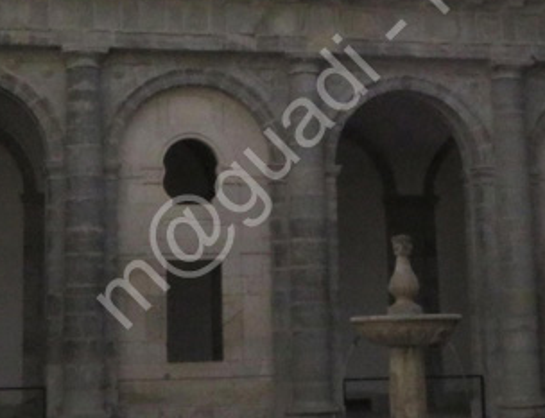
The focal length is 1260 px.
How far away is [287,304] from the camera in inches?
686

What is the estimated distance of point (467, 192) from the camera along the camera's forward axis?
18511 mm

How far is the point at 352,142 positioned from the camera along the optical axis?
2338 centimetres

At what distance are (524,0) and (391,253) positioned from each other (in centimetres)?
635

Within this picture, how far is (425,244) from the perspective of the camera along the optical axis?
905 inches

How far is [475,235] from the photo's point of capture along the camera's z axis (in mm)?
18256

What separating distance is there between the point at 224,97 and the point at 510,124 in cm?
421

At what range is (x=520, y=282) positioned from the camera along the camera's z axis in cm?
1796

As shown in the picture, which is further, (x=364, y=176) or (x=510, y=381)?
(x=364, y=176)

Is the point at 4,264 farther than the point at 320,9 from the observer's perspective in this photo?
Yes

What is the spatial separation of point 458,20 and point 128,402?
7.18 metres

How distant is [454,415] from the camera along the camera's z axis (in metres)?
19.9

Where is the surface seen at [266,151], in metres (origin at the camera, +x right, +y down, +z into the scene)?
(-0.09, -0.81, 17.79)

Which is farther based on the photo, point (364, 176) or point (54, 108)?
point (364, 176)

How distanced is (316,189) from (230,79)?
1.95 metres

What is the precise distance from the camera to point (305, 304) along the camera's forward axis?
56.9 ft

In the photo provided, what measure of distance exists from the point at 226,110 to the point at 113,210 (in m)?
2.14

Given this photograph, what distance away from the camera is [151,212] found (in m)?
17.3

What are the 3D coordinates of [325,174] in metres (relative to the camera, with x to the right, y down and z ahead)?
(0.75, -0.48, 17.72)

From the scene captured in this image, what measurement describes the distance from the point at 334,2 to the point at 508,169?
138 inches

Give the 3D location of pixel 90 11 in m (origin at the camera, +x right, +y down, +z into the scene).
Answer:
(-2.49, -2.70, 17.19)
